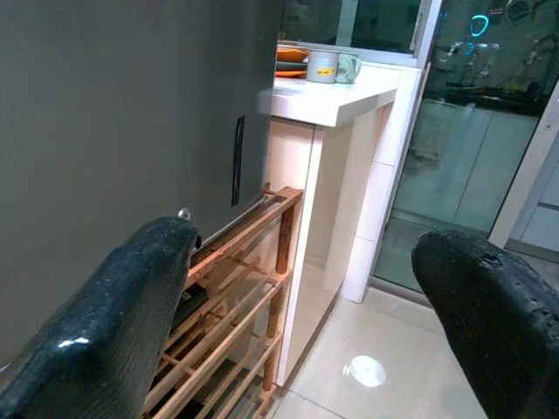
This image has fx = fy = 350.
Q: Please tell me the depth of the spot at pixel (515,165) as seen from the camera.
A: 106.4 cm
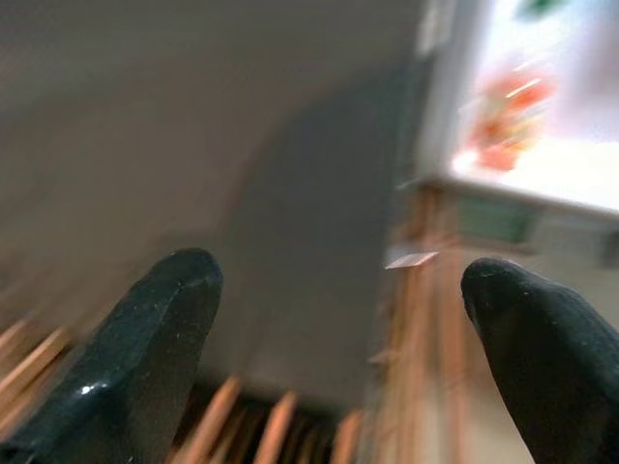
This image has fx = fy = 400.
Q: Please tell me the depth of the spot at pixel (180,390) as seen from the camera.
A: 7.6 cm
